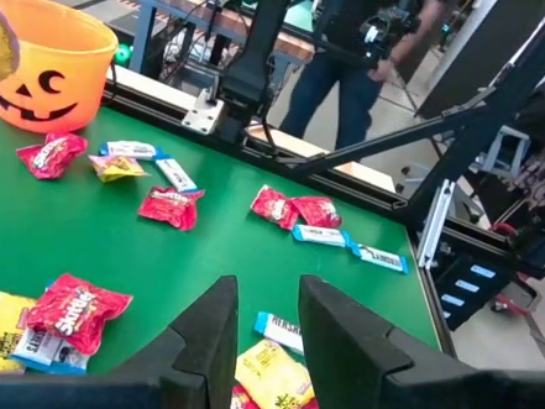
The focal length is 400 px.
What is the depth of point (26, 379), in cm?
3.5
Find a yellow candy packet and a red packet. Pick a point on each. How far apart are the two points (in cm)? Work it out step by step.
Yellow candy packet: at (114, 167), depth ≈ 53.1 cm
Red packet: at (76, 307), depth ≈ 35.6 cm
Difference in the image plane ≈ 15.1 cm
Depth difference = 53.1 - 35.6 = 17.5 cm
Straight-line distance = sqrt(difference in the image plane^2 + depth difference^2) = sqrt(15.1^2 + 17.5^2) = 23.1 cm
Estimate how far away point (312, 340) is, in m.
0.095
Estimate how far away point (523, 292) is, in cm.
236.3
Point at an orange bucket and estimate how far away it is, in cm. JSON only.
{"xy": [45, 99], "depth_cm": 51.5}
